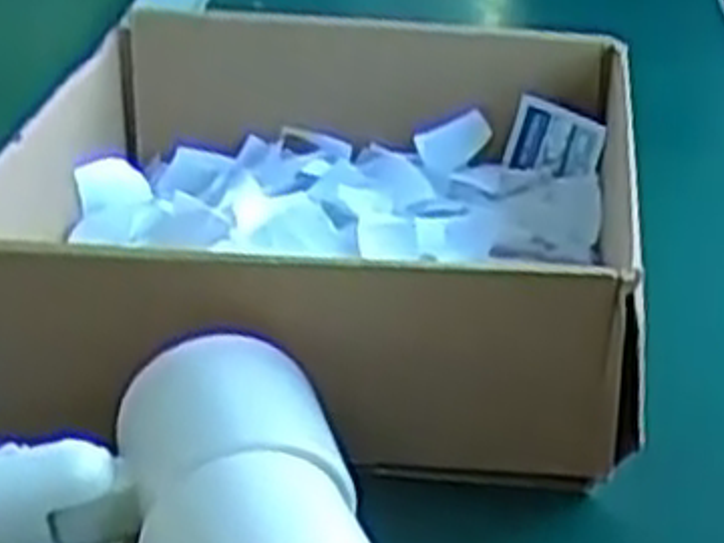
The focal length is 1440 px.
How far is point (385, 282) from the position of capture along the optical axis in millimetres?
400

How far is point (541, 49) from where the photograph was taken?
1.877 ft

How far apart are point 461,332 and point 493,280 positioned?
0.066 ft

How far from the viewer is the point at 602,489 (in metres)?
0.425

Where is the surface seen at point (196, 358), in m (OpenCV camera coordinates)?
(-0.045, 0.024, 0.397)

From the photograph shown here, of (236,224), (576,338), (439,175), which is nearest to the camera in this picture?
(576,338)

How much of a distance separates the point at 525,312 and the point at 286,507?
9.3 centimetres

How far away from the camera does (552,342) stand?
0.406 meters

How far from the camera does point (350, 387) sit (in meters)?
0.422

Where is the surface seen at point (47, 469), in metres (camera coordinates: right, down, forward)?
(-0.081, 0.051, 0.372)

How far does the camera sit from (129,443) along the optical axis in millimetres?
392

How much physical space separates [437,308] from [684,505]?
0.317 ft

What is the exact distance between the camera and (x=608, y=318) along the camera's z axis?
0.400m

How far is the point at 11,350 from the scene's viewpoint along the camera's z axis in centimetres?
43.1

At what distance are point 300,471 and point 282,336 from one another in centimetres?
6.4

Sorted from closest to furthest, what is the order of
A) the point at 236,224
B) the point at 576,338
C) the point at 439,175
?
the point at 576,338 → the point at 236,224 → the point at 439,175

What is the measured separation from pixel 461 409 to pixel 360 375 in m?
0.031

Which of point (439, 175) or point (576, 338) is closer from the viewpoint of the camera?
point (576, 338)

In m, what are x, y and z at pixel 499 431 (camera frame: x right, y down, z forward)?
(0.041, 0.047, 0.424)

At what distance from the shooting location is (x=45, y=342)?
1.403 ft

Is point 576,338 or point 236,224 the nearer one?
point 576,338
